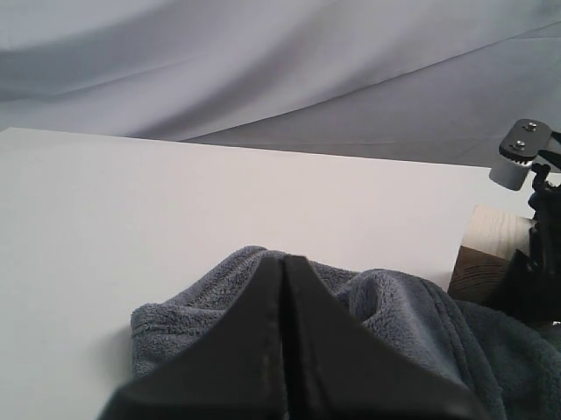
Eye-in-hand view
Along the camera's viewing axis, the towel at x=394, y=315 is 278 mm out.
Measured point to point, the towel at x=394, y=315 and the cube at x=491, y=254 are 101 mm apart.
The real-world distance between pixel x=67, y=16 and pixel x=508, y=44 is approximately 917 mm.
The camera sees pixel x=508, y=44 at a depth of 958 mm.
